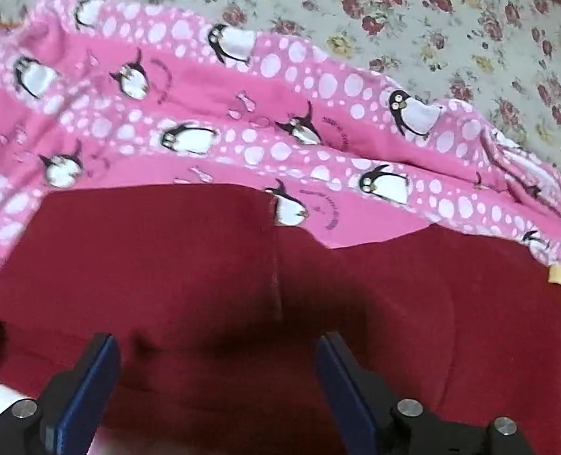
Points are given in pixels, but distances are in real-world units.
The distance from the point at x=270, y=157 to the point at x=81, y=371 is 0.266 meters.
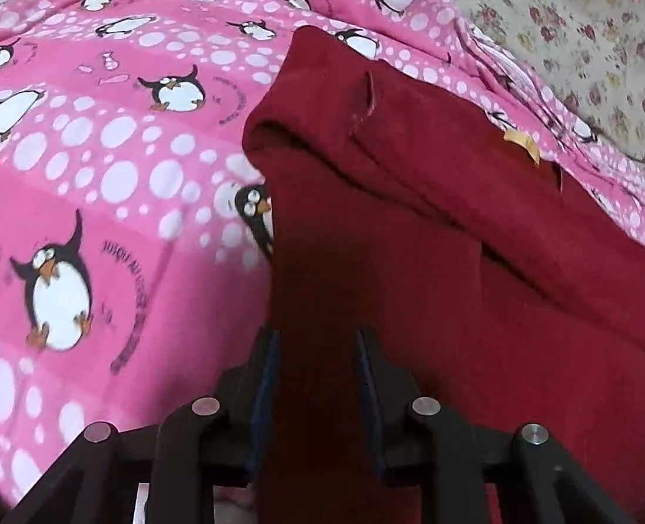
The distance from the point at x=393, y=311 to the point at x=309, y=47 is 0.181 meters.
